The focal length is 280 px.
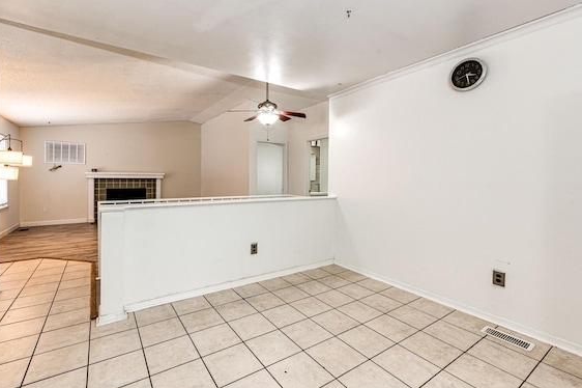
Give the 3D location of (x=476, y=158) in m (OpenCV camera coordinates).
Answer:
(1.58, -0.31, 2.45)

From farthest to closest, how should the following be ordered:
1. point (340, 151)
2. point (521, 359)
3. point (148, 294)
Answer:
1. point (340, 151)
2. point (148, 294)
3. point (521, 359)

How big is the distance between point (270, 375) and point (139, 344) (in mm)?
967

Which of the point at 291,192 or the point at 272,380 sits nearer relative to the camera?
the point at 272,380

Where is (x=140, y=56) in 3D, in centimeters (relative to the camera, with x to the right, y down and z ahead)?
(-172, -156, 300)

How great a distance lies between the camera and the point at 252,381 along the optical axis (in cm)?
162

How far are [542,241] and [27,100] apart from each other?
6637mm

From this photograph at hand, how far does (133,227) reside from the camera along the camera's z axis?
232 cm

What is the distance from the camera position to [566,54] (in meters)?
2.00

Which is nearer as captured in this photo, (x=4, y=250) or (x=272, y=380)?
(x=272, y=380)

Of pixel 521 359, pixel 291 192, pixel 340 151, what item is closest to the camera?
pixel 521 359

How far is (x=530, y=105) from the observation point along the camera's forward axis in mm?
2155

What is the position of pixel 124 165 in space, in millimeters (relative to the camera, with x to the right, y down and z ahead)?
(-4442, -762, 7086)

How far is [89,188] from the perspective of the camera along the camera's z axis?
662 cm

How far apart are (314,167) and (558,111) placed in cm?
418

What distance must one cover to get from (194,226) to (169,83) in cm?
262

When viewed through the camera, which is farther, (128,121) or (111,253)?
(128,121)

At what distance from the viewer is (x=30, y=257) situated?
147 inches

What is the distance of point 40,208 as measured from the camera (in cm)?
619

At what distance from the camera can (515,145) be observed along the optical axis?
2.24 meters

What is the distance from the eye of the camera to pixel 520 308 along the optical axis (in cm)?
226

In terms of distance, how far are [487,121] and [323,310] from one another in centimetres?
211

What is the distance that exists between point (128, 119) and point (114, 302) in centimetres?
587
